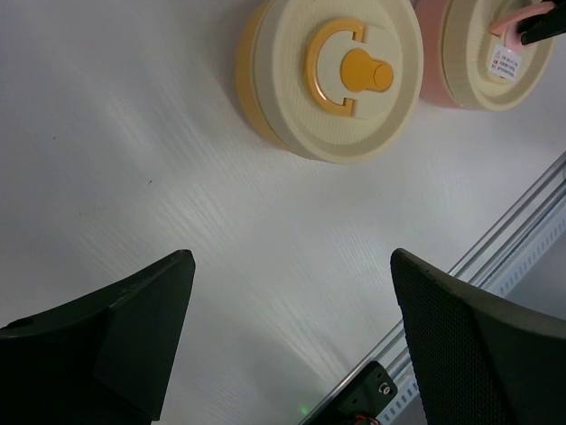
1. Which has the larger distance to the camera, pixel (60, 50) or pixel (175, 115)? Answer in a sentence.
In terms of distance to the camera, between pixel (60, 50) and pixel (175, 115) the larger belongs to pixel (175, 115).
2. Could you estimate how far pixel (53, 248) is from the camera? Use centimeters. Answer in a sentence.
Measured from the camera, pixel (53, 248) is 22.2cm away.
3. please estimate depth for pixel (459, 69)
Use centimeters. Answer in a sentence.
The distance between the camera and pixel (459, 69) comes out to 27.2cm.
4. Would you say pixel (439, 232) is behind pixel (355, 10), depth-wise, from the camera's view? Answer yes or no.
Yes.
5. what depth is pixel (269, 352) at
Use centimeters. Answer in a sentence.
Along the camera's viewing axis, pixel (269, 352) is 32.9cm out.
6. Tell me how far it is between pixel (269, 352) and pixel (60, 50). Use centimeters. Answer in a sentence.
The straight-line distance between pixel (269, 352) and pixel (60, 50) is 28.1cm.
